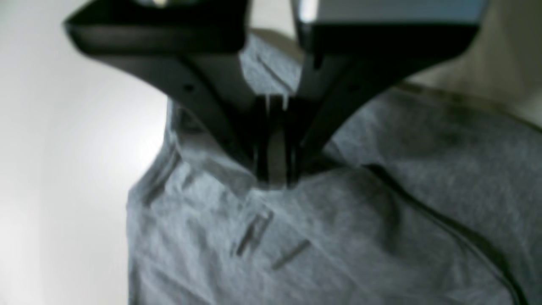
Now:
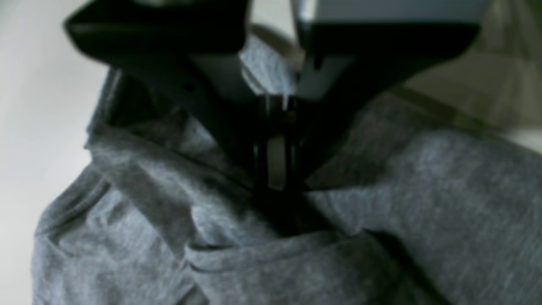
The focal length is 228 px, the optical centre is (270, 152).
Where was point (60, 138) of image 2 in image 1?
[113, 132]
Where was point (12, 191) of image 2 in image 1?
[78, 181]
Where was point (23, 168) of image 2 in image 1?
[83, 161]
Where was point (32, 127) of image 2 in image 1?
[80, 126]
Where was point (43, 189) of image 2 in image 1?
[111, 173]
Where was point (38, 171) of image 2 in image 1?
[100, 161]
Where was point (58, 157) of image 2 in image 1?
[117, 147]
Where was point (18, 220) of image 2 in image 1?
[93, 202]
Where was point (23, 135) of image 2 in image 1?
[73, 135]
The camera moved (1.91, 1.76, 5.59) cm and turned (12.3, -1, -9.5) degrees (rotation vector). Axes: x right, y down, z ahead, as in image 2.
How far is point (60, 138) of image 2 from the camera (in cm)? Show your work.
In image 1: (113, 132)
Lens distortion: small
Corrected for the turn = (113, 132) rotated by (-12.3, 1, 9.5) degrees = (121, 156)
Disparity in x = 121 − 60 = 61 px
Pixels from centre = 121 − 270 = -149 px
Depth = (focal length × move right − pixels from centre × move ahead) ÷ disparity = (228 × 1.91 − (-149) × 5.59) ÷ 61 = (435.48 − (-832.91)) ÷ 61 = 1268.39 ÷ 61 = 20.8 cm
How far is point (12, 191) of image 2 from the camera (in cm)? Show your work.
In image 1: (78, 181)
Lens distortion: too large to triangulate
Depth ≈ 21.9 cm
